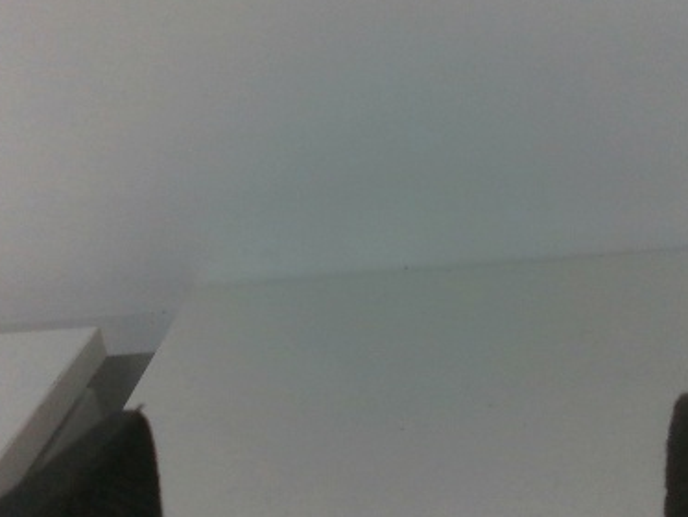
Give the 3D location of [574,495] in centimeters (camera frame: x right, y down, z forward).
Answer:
(11.0, 11.3, 39.4)

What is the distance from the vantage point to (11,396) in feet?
1.829

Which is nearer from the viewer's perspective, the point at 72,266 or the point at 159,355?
the point at 159,355

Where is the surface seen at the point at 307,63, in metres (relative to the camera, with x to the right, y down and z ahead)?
(-0.026, -0.140, 0.602)

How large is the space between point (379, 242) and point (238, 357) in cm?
15.3

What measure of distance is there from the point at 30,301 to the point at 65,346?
0.113 meters

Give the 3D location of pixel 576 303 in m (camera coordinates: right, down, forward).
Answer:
(0.162, 0.032, 0.573)

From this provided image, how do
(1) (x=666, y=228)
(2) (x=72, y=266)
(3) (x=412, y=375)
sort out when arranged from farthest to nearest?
(2) (x=72, y=266), (1) (x=666, y=228), (3) (x=412, y=375)

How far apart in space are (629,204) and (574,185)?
4.6 centimetres

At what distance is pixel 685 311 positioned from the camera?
1.782ft

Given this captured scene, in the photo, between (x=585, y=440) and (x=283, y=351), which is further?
(x=283, y=351)

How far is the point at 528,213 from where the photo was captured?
0.635 meters

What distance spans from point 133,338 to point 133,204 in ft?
0.403

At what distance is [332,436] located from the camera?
468 mm

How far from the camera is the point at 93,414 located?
607 millimetres

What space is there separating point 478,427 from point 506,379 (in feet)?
0.169

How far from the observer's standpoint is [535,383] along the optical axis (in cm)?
48.8

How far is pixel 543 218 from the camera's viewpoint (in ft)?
2.088

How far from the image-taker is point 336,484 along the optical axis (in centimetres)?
42.8

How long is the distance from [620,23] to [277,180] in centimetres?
27.4

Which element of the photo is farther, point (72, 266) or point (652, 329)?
point (72, 266)

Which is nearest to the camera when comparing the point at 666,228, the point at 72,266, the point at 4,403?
the point at 4,403

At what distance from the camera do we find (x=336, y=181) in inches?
25.15
